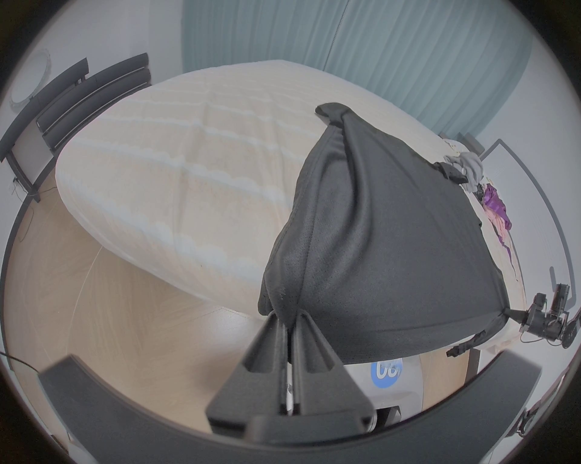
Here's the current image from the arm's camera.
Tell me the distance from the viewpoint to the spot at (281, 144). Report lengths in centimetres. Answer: 19 centimetres.
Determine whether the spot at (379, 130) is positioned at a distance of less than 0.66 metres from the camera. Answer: Yes.
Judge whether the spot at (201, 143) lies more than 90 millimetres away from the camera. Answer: Yes.
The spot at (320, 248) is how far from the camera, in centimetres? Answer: 13 centimetres.
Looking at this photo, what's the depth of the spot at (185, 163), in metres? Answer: 0.14 metres.
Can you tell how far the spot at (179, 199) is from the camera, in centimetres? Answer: 13 centimetres.
